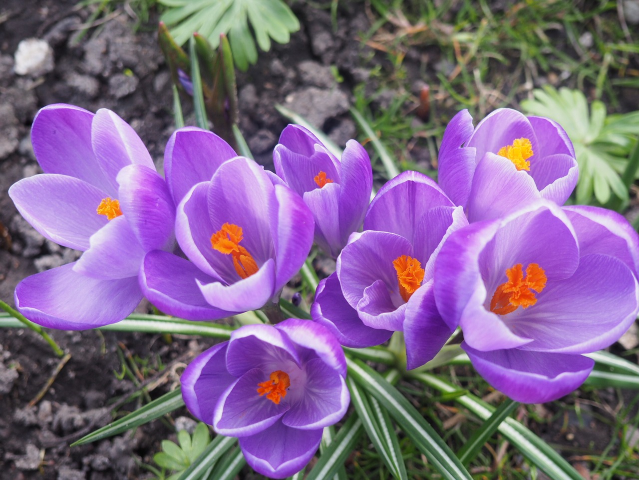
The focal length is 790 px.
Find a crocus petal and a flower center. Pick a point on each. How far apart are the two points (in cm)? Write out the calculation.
Crocus petal: at (530, 373), depth ~ 20.8 cm
Flower center: at (518, 288), depth ~ 22.7 cm
Offset across the image ~ 2.1 cm
Depth offset = 22.7 - 20.8 = 1.9 cm
Distance = sqrt(offset across the image**2 + depth offset**2) = sqrt(2.1**2 + 1.9**2) = 2.8 cm
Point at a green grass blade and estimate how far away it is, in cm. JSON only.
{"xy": [137, 417], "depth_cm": 26.6}
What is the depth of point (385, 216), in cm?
23.6
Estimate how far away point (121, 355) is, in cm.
34.2
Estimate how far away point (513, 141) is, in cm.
24.9
